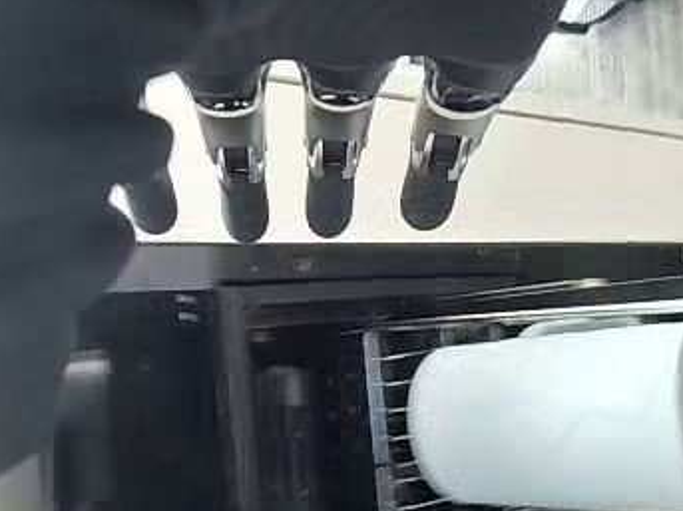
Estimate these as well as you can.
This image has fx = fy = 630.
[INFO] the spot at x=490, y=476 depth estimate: 31 centimetres
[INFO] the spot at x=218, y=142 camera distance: 16 centimetres
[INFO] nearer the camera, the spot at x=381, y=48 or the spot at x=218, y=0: the spot at x=218, y=0
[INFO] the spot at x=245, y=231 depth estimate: 19 centimetres
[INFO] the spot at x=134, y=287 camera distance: 27 centimetres
